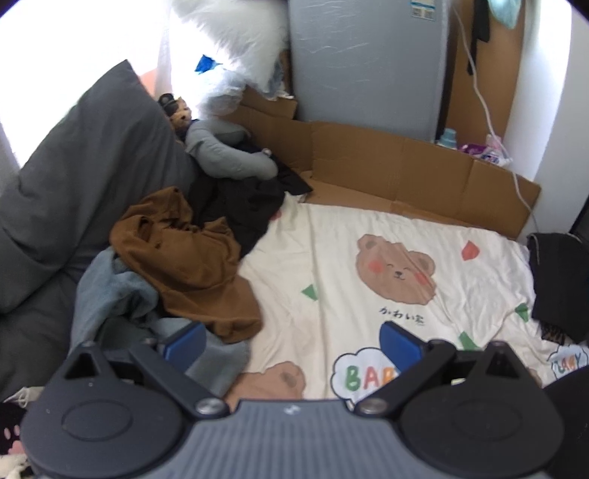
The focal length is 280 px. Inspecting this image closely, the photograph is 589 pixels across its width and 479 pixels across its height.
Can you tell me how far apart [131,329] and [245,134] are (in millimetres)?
698

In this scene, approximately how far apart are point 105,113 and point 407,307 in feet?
2.70

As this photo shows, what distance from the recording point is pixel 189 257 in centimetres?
52.9

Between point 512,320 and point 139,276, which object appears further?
point 512,320

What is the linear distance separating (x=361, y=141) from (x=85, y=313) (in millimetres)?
821

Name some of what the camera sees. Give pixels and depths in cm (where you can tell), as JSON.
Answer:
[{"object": "dark grey pillow", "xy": [77, 189], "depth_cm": 45.1}, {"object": "folded black garment", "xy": [556, 279]}, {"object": "cream bear-print sheet", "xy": [369, 279], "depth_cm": 60.5}, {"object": "grey-blue garment", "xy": [118, 298], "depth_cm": 35.9}, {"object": "grey panel", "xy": [366, 58], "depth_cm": 63.0}, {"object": "crumpled brown garment", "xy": [190, 263], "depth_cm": 52.3}]

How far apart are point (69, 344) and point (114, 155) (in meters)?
0.43

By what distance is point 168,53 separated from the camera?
617mm

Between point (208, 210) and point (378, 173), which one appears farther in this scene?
point (378, 173)

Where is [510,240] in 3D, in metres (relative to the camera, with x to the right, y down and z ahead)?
(0.695, -0.008, 0.682)

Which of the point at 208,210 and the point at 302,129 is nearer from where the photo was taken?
the point at 208,210

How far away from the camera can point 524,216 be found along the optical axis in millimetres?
616

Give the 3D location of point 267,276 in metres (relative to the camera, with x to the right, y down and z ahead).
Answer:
(-0.062, 0.085, 0.622)

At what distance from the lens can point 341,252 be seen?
2.186 ft

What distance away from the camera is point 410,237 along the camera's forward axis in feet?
2.27

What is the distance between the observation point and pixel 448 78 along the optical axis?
74.9cm

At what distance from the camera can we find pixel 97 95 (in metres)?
0.47

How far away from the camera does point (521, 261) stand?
0.60m
